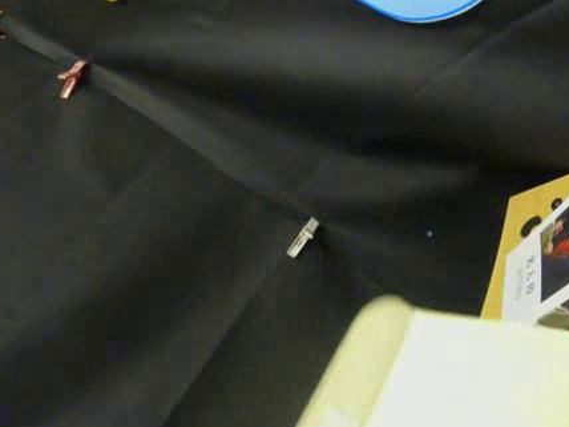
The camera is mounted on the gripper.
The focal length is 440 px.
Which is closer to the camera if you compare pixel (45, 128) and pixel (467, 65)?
pixel (467, 65)
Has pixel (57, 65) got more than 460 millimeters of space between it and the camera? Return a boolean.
true
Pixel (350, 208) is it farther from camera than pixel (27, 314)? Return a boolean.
true
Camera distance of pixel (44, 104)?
1003 millimeters
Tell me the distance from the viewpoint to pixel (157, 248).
884 millimeters
